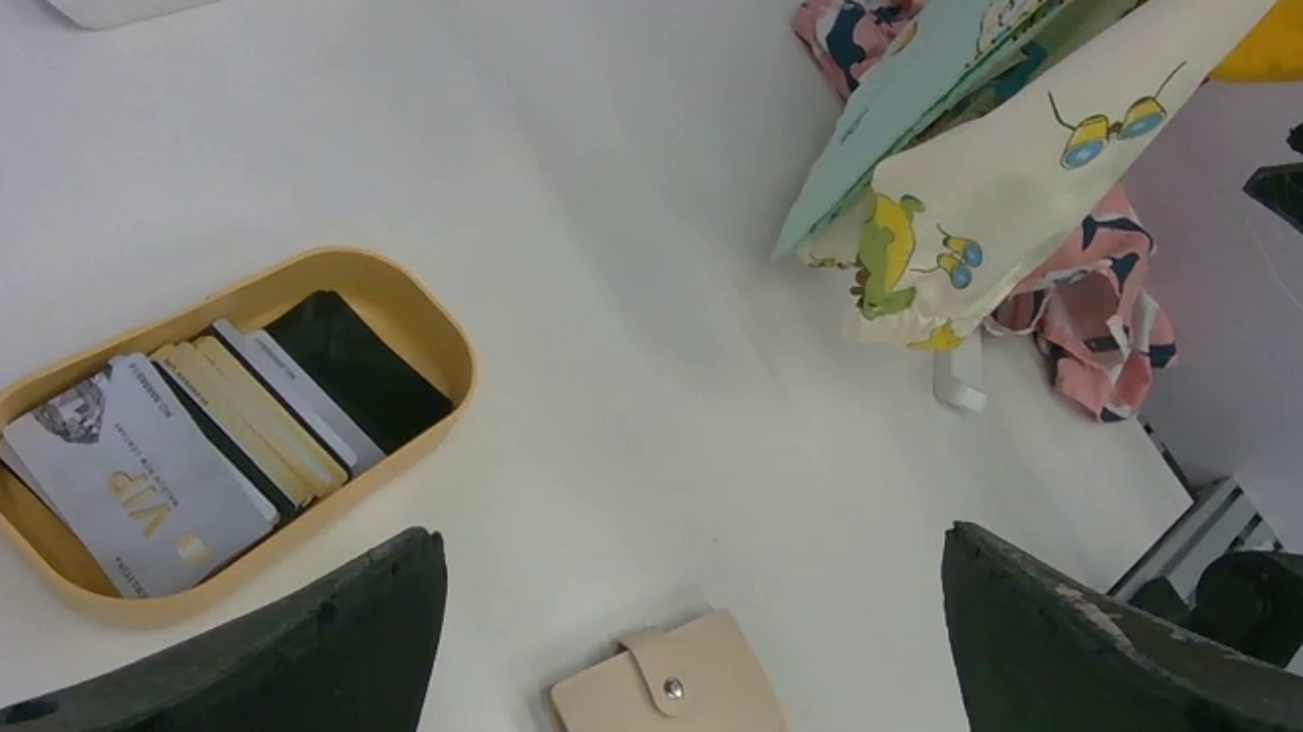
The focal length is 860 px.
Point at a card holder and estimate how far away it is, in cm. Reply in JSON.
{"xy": [393, 305], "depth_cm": 41.1}
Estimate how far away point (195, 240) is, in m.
0.397
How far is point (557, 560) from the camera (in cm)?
42.0
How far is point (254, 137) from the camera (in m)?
0.437
